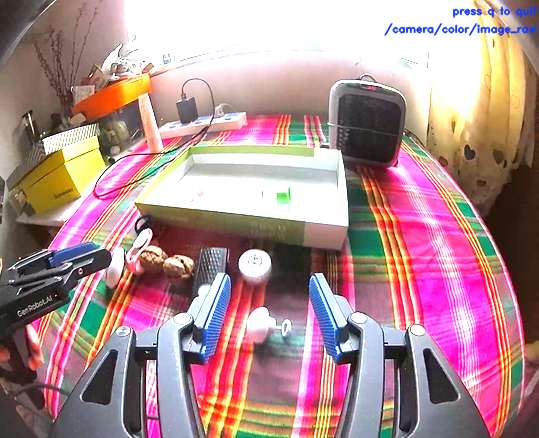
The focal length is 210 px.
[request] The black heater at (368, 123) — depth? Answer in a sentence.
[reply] It's 241 millimeters away.
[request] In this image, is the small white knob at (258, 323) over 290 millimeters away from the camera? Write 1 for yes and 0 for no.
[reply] 0
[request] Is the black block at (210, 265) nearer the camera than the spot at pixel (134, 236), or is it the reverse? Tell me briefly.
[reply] The black block at (210, 265), it seems.
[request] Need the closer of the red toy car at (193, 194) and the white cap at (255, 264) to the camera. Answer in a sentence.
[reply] The white cap is in front.
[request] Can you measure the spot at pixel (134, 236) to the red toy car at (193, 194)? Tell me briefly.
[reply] Around 96 millimeters, point to point.
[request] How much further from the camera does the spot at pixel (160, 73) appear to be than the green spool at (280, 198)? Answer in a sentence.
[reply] It's 264 millimeters farther away.
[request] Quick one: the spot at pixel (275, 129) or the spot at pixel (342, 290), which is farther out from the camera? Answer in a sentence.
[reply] It's the spot at pixel (275, 129).
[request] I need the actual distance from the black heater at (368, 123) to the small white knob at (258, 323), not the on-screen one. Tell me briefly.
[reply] roughly 281 millimeters
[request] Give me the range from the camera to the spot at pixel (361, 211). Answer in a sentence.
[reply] Its depth is about 226 millimeters.
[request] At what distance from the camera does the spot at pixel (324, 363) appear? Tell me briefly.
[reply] Roughly 121 millimeters from the viewpoint.
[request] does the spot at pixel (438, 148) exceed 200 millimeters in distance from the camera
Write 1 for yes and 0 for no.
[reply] 1
